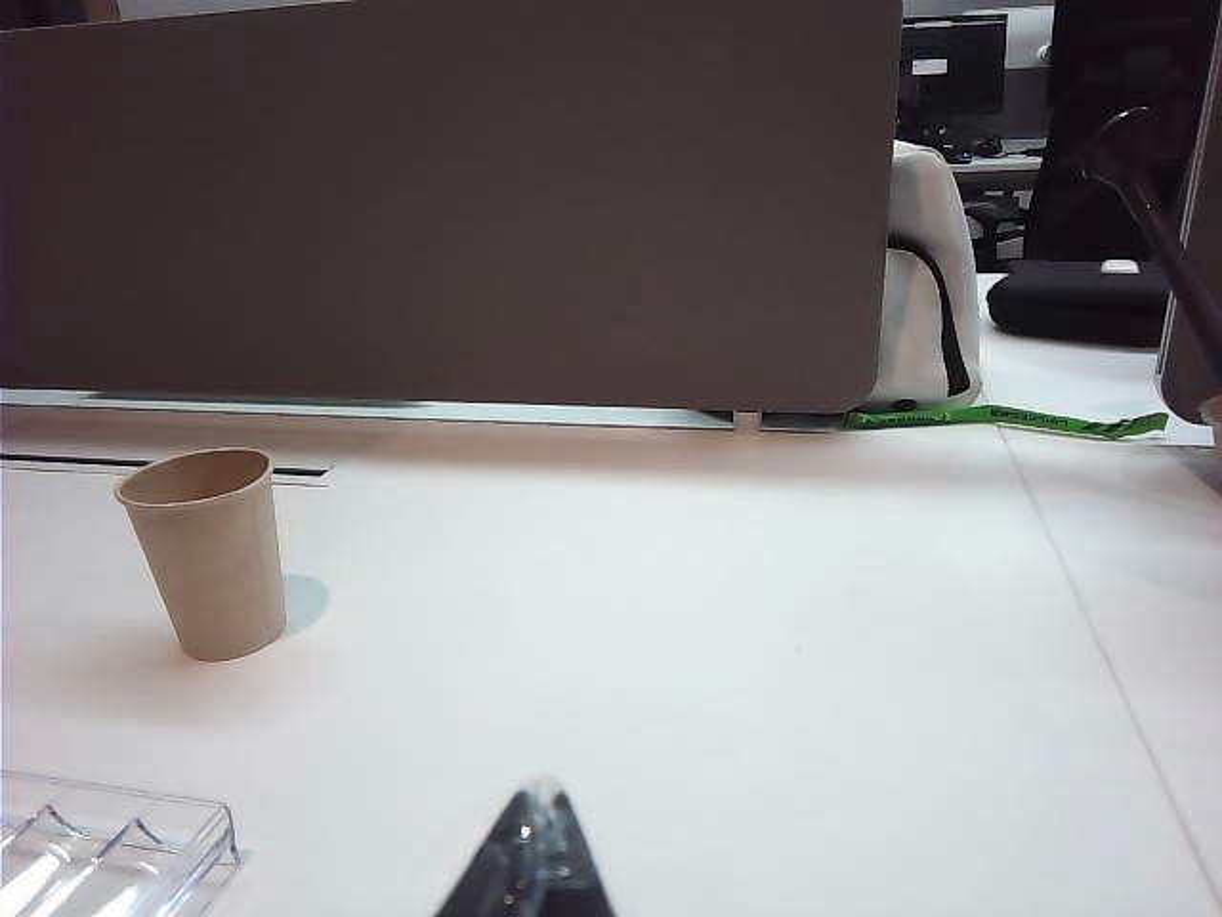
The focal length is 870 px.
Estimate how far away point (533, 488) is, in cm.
63.4
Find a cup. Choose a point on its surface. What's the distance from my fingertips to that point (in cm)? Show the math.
Where the fingertips would meet: pixel (540, 794), depth ≈ 9.6 cm
Cup: pixel (201, 511), depth ≈ 40.7 cm
Ahead = object depth - fingertip depth = 40.7 - 9.6 = 31.1 cm
Right of the fingertips ≈ -18.7 cm
Down from the fingertips ≈ -1.1 cm
Total distance = √(ahead² + right² + down²) = √(31.1² + (-18.7)² + (-1.1)²) = 36.3 cm
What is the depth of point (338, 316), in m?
0.757
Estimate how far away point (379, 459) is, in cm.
70.4
